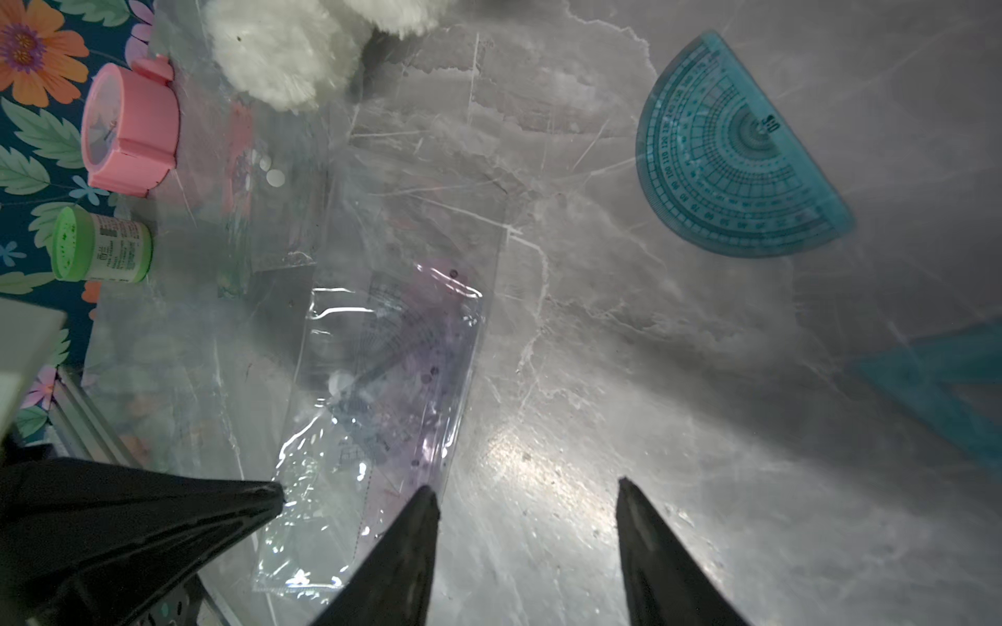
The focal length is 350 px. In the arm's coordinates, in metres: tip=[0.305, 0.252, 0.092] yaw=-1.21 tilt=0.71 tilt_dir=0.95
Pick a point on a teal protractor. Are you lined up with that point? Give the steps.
Teal protractor: at (743, 157)
Spot straight below the gripper: (593, 436)
Error right in the picture: about 0.067 m
Error up in the picture: about 0.115 m
Picture right, in the arm's axes = (cos(yaw), sin(yaw)) = (cos(-1.21), sin(-1.21)) = (0.353, -0.936)
Picture up, in the arm's axes = (-sin(yaw), cos(yaw)) = (0.936, 0.353)
Move = error right * picture right + error up * picture up = 0.067 * (0.353, -0.936) + 0.115 * (0.936, 0.353) = (0.131, -0.022) m
Goal = tip + move = (0.305, 0.252) + (0.131, -0.022) = (0.436, 0.230) m
Distance to move = sqrt(0.131^2 + (-0.022)^2) = 0.133 m
Lined up (within 0.02 m)? 0.133 >= 0.02, so no
